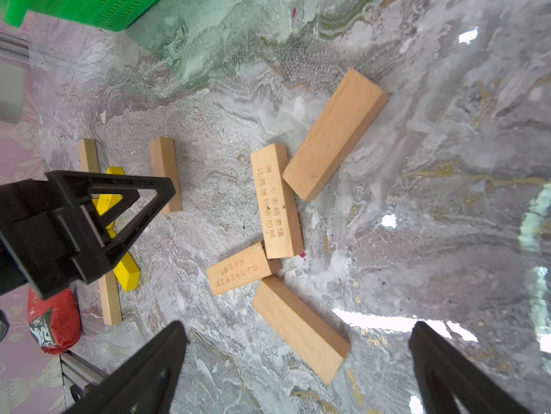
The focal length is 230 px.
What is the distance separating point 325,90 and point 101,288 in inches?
16.69

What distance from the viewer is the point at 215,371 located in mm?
246

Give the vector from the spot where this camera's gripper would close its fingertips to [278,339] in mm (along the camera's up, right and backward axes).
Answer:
(-52, -5, -97)

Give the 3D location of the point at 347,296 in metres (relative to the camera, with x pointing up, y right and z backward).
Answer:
(-0.055, 0.049, -0.152)

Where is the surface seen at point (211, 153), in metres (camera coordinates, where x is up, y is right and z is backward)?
(0.048, -0.059, -0.225)

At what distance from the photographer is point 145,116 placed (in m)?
0.296

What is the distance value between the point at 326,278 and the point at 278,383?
0.335 ft

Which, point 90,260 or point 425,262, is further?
point 90,260

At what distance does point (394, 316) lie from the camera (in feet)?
0.442

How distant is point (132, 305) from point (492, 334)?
0.407 metres

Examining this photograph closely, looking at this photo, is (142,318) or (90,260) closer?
(90,260)

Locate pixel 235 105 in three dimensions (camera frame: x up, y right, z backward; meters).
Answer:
(0.082, -0.034, -0.202)

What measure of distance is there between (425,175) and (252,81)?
0.471ft

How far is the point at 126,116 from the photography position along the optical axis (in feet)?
1.069

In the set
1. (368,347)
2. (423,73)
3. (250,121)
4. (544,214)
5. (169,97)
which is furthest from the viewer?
(169,97)

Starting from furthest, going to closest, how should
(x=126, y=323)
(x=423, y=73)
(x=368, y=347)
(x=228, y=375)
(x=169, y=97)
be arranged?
(x=126, y=323)
(x=169, y=97)
(x=228, y=375)
(x=368, y=347)
(x=423, y=73)

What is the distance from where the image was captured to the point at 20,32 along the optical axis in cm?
60.7

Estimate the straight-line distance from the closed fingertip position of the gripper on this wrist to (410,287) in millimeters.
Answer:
76

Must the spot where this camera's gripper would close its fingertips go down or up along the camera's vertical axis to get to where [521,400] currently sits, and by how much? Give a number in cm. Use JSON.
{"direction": "down", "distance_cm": 3.6}

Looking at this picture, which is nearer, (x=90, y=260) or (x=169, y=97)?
(x=90, y=260)

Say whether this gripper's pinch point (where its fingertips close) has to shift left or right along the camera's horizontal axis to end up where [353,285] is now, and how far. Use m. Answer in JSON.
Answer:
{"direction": "right", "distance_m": 0.043}

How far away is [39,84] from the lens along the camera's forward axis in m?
0.578

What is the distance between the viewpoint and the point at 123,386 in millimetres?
69

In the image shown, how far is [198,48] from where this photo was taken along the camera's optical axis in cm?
22.6

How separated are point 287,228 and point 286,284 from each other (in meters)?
0.049

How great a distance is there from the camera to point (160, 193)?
0.207m

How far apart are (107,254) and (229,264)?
0.083 meters
